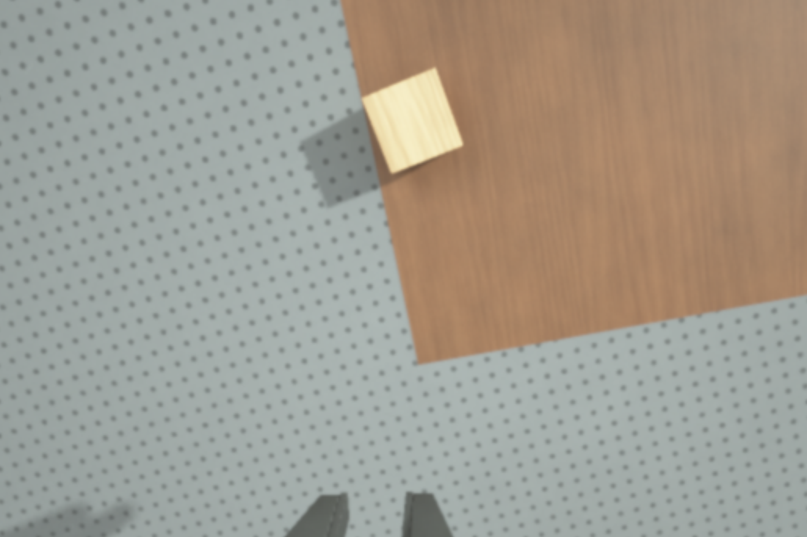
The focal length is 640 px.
**What is the distance between the camera and the cube at [412, 121]?
A: 24.2 cm
B: 41.7 cm**
A

**Give the along-axis distance from the fingertip plane to the point at [710, 0].
A: 19.0 cm
B: 13.5 cm**
B

**What's the planar correction from the current tool axis to the cube at [412, 121]?
A: right: 0.6 cm / up: 9.9 cm
B: right: 0.6 cm / down: 9.9 cm**
A

**Say whether the point at [411, 19] is less than 11 cm from the pincer tips.
A: Yes
B: No**
B

**right of the claw: the point at [710, 0]?
A: No
B: Yes**
B

**sideways offset the point at [412, 168] vs gripper
(in cm)**
Right: 0.5 cm.

**Is the gripper going to be short of the point at [412, 168] even after moving 31 cm in the direction it points?
A: No
B: Yes**
A

**Does the hand have to go higher or lower in its camera image to point at the point at [412, 168]?
A: up
B: down**
A

